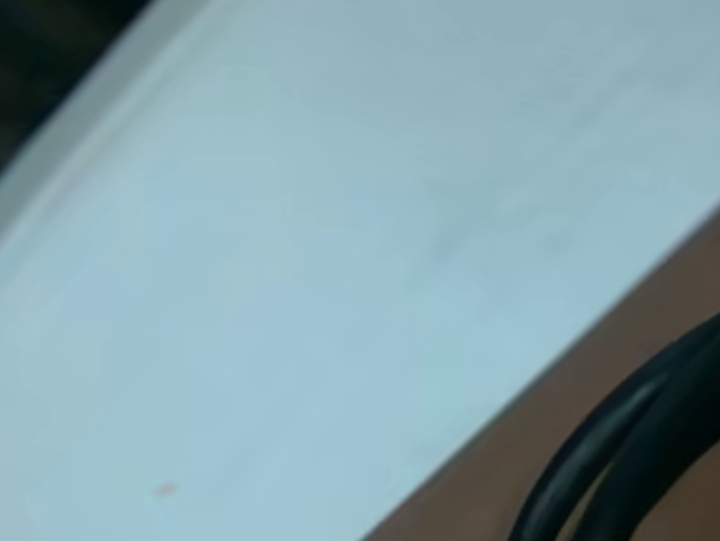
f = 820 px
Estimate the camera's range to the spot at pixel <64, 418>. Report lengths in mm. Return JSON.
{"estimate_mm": 605}

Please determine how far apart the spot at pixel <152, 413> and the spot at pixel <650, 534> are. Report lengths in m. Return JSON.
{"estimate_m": 0.355}

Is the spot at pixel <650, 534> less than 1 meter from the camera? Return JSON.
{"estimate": true}

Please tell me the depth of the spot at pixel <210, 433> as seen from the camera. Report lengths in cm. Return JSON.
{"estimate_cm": 63.0}

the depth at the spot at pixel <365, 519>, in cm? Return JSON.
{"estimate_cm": 69.9}

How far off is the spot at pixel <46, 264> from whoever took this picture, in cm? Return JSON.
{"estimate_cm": 55.2}

